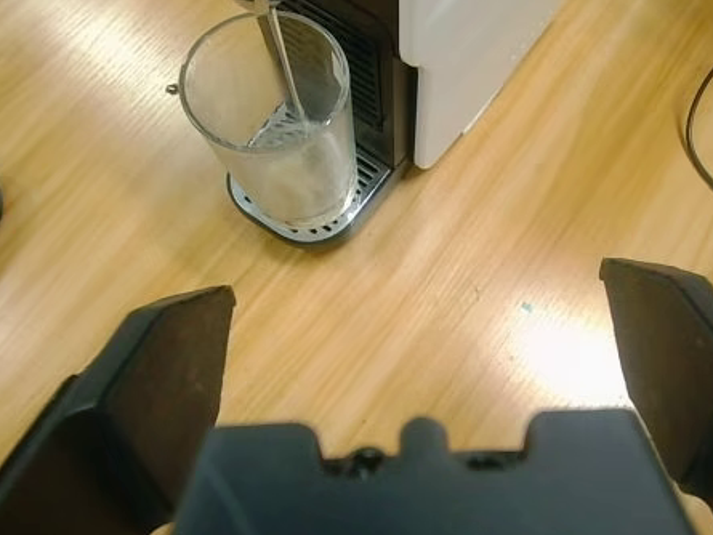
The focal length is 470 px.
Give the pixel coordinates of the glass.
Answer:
(276,114)

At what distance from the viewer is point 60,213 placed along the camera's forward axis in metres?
0.327

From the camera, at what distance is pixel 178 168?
0.334 m

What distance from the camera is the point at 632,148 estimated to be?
0.321 meters

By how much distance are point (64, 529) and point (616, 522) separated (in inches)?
2.98

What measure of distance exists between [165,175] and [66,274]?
0.086m

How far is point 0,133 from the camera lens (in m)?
0.352

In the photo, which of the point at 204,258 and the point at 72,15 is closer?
the point at 204,258

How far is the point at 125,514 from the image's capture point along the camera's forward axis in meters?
0.084

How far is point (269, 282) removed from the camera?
30.1cm

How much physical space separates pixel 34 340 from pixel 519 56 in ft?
1.180

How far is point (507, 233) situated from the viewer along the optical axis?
11.95 inches

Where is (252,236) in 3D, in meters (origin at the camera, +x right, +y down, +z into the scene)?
(-0.065, -0.019, 0.313)

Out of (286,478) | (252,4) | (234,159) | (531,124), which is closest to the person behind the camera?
(286,478)

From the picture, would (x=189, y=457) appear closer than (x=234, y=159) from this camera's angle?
Yes

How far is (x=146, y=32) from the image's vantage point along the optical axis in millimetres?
377

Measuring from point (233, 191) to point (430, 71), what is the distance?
132 mm

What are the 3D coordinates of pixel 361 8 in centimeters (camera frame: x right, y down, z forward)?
(0.3, -10.5, 20.8)
